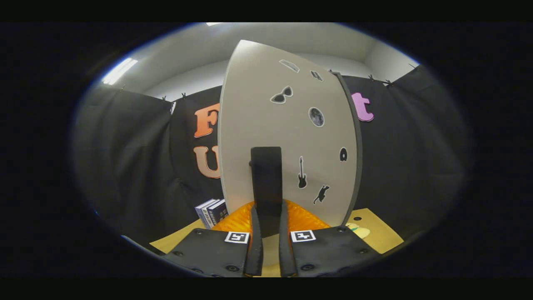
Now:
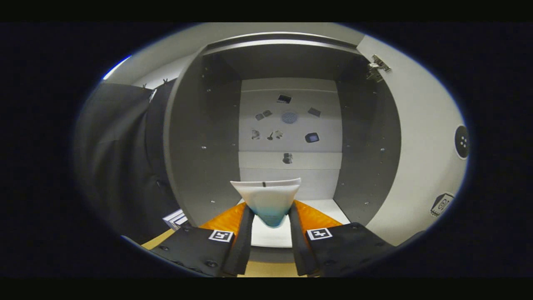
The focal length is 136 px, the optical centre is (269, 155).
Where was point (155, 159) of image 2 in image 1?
[179, 164]
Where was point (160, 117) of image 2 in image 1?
[184, 128]
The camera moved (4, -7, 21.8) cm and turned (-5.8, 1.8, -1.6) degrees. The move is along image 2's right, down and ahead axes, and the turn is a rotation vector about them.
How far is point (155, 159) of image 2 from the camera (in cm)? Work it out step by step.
Same point in image 1: (179, 164)
Lens distortion: too large to triangulate
Depth by eye ≈ 73.9 cm
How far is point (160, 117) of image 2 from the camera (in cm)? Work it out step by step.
Same point in image 1: (184, 128)
Lens distortion: too large to triangulate
Depth by eye ≈ 72.6 cm
